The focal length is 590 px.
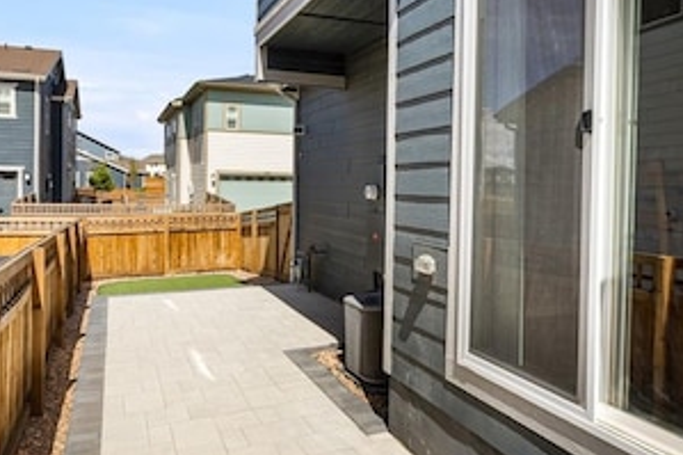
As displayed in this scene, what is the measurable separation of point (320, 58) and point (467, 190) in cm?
505

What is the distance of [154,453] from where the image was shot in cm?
385

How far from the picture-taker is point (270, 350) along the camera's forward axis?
6.09 m

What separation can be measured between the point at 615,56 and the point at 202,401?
12.7ft

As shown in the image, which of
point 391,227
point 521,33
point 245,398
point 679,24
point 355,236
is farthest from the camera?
point 355,236

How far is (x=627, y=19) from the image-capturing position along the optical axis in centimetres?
229

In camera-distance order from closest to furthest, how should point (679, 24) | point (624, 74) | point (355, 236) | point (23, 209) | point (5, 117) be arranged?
1. point (624, 74)
2. point (679, 24)
3. point (355, 236)
4. point (23, 209)
5. point (5, 117)

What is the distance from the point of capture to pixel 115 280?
36.2ft

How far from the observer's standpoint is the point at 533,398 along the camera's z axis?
264 cm

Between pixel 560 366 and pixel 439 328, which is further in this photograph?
pixel 439 328

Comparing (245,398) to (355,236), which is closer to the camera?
(245,398)

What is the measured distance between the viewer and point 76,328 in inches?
288

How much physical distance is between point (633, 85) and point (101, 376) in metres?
4.83

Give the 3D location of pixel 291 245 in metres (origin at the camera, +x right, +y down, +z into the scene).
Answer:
(-0.88, 0.29, 10.51)

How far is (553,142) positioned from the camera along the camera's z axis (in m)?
2.58

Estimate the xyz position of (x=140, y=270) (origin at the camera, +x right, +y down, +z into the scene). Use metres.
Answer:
(-3.88, 0.80, 11.58)

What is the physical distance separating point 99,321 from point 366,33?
15.7ft

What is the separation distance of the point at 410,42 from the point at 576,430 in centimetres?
246

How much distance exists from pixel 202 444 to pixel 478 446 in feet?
6.10

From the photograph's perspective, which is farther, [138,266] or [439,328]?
[138,266]

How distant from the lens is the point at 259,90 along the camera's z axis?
1928cm

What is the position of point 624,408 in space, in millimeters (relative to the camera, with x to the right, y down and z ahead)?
(1109, 697, 2326)

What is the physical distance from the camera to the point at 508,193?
2.90 metres
